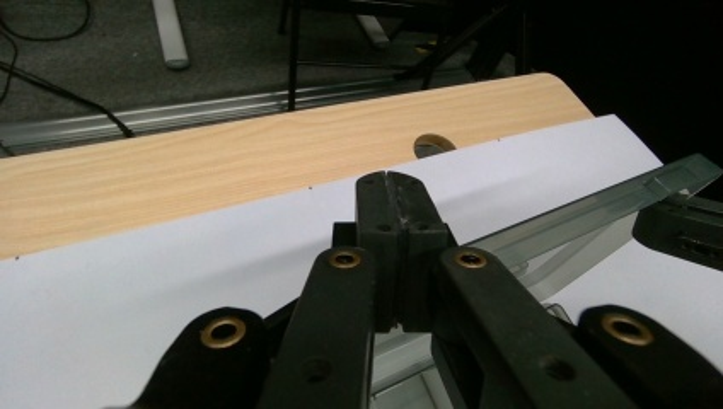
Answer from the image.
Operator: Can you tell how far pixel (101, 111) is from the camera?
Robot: 103.9 centimeters
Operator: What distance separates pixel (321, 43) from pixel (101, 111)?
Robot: 76.6 centimeters
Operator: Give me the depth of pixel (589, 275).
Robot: 31.8 centimeters
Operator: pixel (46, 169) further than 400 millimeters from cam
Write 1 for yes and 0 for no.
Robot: 0
